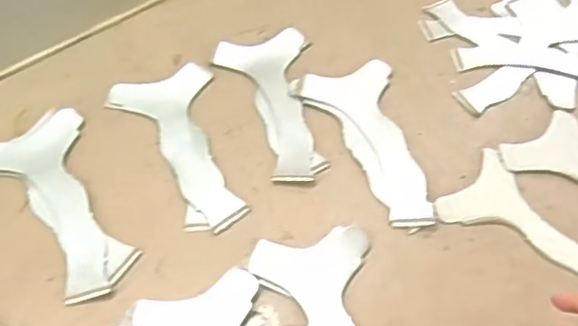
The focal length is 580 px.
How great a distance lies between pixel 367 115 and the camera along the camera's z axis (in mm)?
539

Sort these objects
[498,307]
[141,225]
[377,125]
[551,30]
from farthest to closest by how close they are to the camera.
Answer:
[551,30]
[377,125]
[141,225]
[498,307]

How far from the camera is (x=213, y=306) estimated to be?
426 mm

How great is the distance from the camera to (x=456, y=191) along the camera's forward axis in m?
0.489

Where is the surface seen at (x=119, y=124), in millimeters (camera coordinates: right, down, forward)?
(-154, -35, 531)

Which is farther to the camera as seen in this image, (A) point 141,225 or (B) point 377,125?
(B) point 377,125

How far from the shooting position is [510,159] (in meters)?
0.507

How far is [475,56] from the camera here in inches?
23.35

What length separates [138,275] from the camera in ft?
1.456

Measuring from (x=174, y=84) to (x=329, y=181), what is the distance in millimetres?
182

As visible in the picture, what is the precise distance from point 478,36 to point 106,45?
38.7 cm

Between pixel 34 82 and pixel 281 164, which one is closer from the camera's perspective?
pixel 281 164

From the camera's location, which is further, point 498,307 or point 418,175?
point 418,175

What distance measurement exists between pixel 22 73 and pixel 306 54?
28.0 centimetres

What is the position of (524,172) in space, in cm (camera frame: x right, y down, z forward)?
(20.2, 0.9, 50.1)

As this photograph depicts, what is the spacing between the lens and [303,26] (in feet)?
2.041

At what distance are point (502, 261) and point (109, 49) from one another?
0.423 metres

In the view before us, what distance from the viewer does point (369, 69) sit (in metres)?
0.571

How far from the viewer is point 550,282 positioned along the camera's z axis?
1.422 ft

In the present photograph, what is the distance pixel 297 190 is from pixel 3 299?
0.240m

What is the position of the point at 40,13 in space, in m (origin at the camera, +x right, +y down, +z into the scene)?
(-0.353, -0.212, 0.830)

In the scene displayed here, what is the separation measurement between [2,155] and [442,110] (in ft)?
1.294

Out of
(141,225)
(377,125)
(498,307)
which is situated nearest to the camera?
(498,307)
